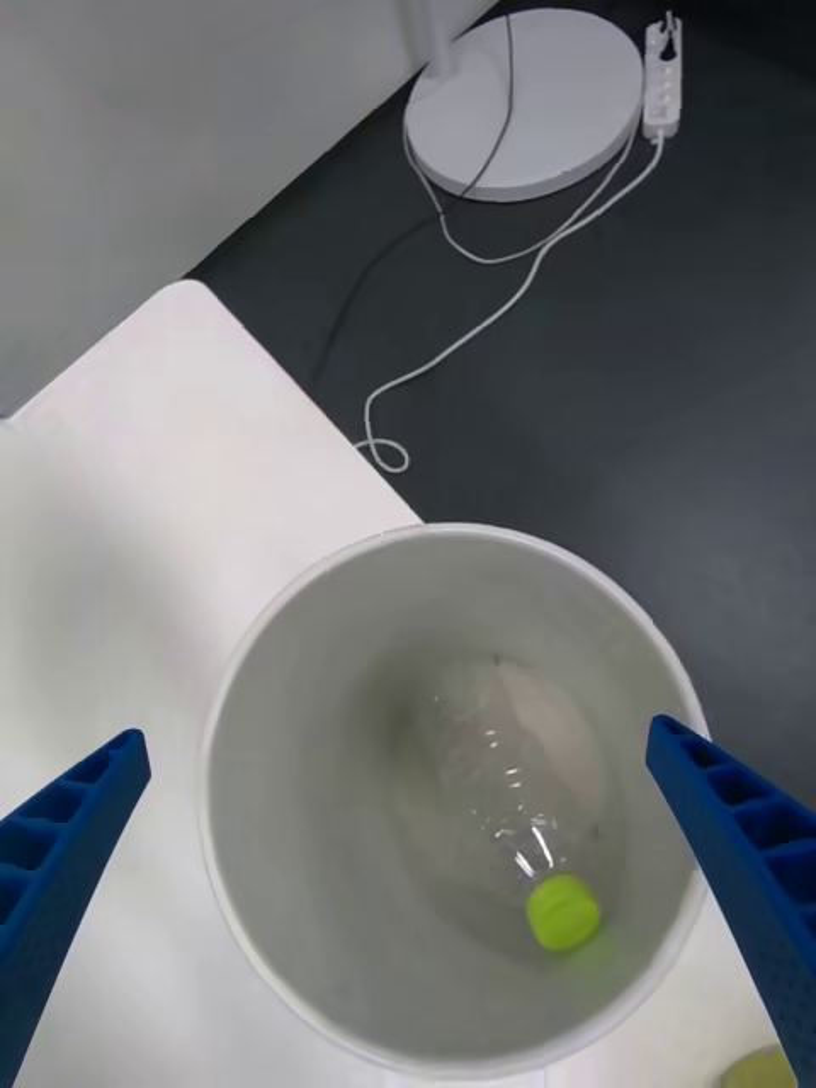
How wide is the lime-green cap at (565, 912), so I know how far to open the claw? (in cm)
From the image, the width of the lime-green cap at (565, 912) is estimated at 3.1 cm.

